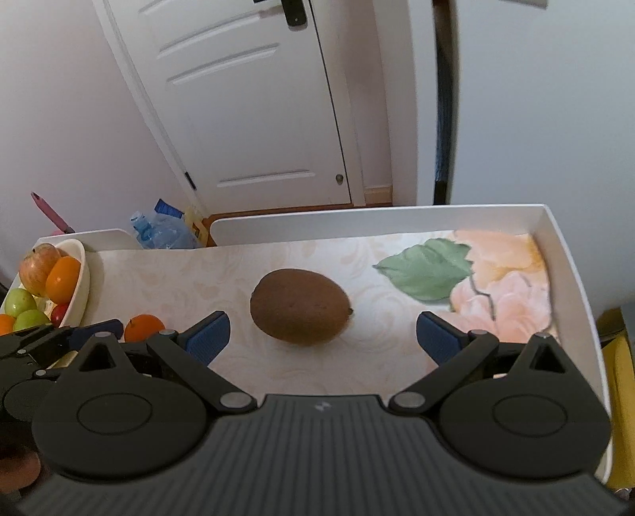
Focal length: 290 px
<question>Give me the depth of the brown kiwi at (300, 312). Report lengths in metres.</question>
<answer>Approximately 0.171 meters</answer>
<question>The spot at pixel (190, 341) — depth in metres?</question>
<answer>Approximately 0.092 meters</answer>
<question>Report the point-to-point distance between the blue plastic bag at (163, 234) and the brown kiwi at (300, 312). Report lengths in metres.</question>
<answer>Approximately 0.876 meters</answer>
